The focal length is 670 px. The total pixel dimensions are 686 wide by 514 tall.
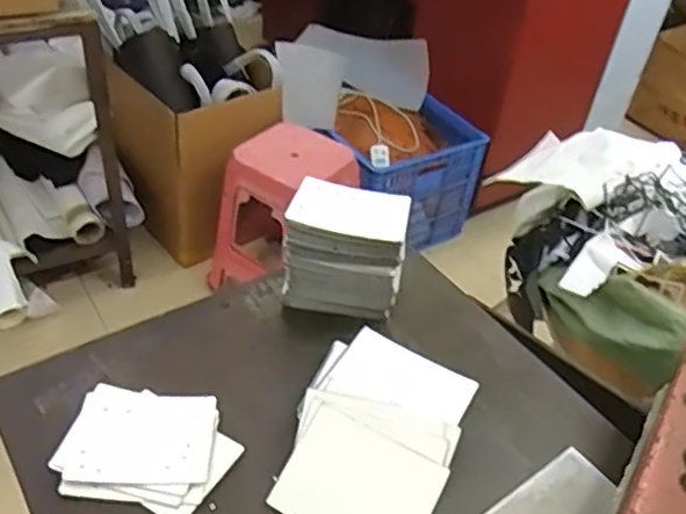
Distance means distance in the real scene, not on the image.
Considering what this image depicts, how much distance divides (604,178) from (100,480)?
959 mm

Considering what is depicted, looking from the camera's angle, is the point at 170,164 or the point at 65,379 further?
the point at 170,164

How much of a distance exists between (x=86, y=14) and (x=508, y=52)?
1213mm

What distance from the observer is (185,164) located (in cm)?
188.2

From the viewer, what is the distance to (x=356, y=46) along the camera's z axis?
7.220 feet

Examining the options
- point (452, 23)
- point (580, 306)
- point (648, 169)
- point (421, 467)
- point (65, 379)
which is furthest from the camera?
point (452, 23)

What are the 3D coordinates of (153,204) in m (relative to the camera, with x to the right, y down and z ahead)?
(-0.572, -0.158, 2.031)

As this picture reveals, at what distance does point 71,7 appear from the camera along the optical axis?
1.425m

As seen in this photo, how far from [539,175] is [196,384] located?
0.903m

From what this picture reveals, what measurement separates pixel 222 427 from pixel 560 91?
2023 mm

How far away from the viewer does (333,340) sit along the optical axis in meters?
0.594

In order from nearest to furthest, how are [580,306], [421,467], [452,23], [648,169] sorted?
[421,467] < [580,306] < [648,169] < [452,23]

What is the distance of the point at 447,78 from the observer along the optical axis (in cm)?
222.8

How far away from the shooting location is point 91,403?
0.528 m

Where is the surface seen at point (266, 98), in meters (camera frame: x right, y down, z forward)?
(-0.209, -0.435, 1.831)

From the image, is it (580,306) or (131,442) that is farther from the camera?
(580,306)

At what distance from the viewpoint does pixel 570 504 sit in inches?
18.91

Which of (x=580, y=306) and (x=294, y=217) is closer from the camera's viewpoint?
(x=294, y=217)

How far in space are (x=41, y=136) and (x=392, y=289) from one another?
162.1cm

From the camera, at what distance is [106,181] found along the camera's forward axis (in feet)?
6.020

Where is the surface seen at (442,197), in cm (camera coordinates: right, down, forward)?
(32.3, -19.2, 216.8)

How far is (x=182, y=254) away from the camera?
219.1 cm

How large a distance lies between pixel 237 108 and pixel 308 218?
1321mm
